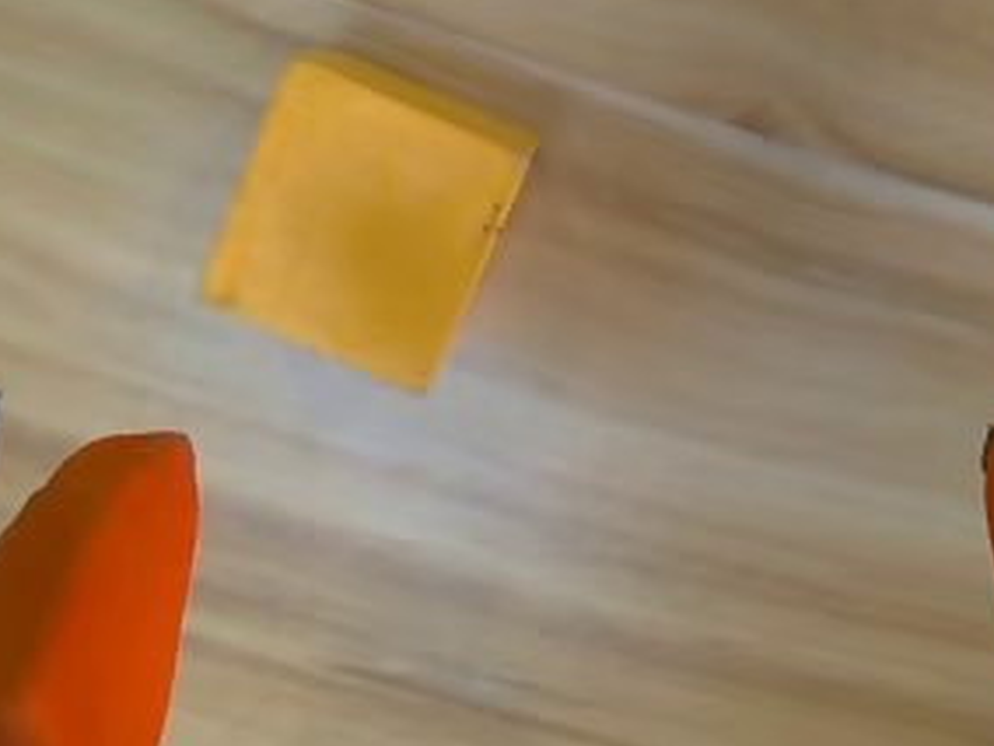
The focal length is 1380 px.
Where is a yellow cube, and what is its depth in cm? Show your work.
Position in the image: (379, 180)
Edge pixels: (249, 167), (482, 264)
Span in pixels = √((482 - 249)² + (264 - 167)²) = 252 px
True span ≈ 3.8 cm
Distance from the camera = focal length × true span / span in pixels = 1380 × 3.8 / 252 = 20.8 cm
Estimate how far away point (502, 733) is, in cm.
27.1
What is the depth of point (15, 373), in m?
0.252
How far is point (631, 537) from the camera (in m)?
0.259
